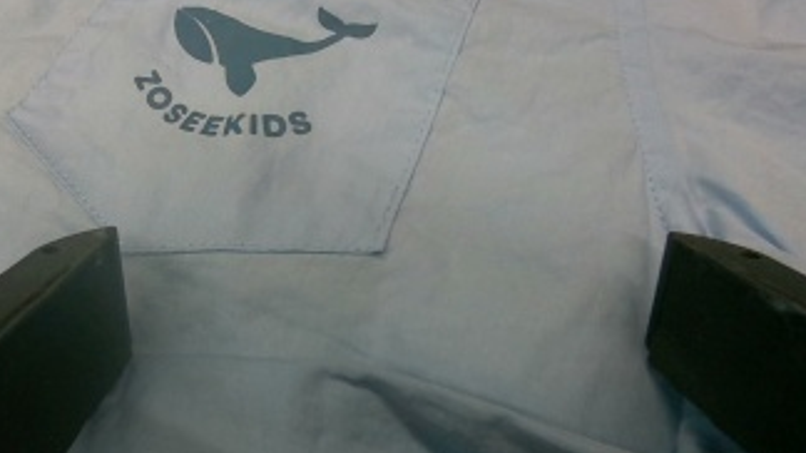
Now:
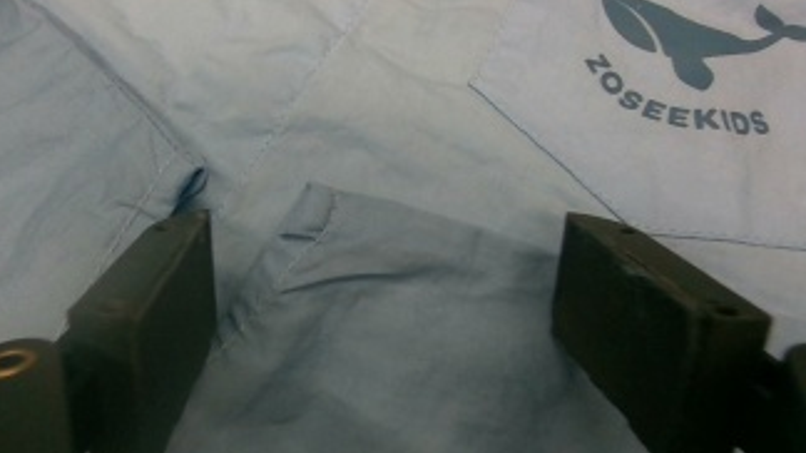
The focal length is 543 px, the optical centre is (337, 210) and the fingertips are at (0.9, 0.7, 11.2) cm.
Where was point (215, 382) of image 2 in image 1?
out of view
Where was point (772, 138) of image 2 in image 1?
[313, 137]
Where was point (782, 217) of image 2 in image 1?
[292, 220]
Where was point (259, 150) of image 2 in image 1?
out of view
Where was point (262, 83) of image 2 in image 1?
out of view
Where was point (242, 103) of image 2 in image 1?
out of view
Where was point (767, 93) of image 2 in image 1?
[316, 92]
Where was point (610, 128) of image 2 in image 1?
[138, 144]
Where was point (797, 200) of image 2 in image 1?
[317, 200]
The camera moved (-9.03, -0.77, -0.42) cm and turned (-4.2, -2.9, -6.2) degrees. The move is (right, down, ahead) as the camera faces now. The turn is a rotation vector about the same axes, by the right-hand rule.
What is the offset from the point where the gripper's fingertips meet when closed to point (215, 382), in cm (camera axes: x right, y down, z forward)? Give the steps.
Match in image 1: out of view, so can't triangulate
Depth by eye ≈ 9.6 cm
Right of the camera = (x − centre x) × depth / focal length = (215 − 337) × 9.6 / 543 = -2.2 cm
Down from the camera = (y − centre y) × depth / focal length = (382 − 210) × 9.6 / 543 = 3.0 cm
Offset = (right, down, depth) − fingertips = (-2.2, 3.0, 9.6) − (0.9, 0.7, 11.2) = (-3.1, 2.3, -1.6) cm
Is that point where the fingertips would close? no
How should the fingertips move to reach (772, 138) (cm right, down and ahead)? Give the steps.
Match in image 1: (313, 137)
Lens distortion: small
With the camera's turn undone = (313, 137) rotated by (4.2, 2.9, 6.2) degrees = (351, 95)
Shift in x = 351 − 772 = -421 px
Pixels from centre = 351 − 337 = 14 px
Depth = (focal length × move right − pixels from centre × move ahead) / shift = (543 × (-9.03) − 14 × (-0.42)) / (-421) = (-4903.29 − (-5.88)) / (-421) = -4897.41 / (-421) = 11.6 cm
Right of the camera = (x − centre x) × depth / focal length = (772 − 337) × 11.6 / 543 = 9.3 cm
Down from the camera = (y − centre y) × depth / focal length = (138 − 210) × 11.6 / 543 = -1.5 cm
Offset = (right, down, depth) − fingertips = (9.3, -1.5, 11.6) − (0.9, 0.7, 11.2) = (8.4, -2.2, 0.4) cm
Is that point where the fingertips would close? no
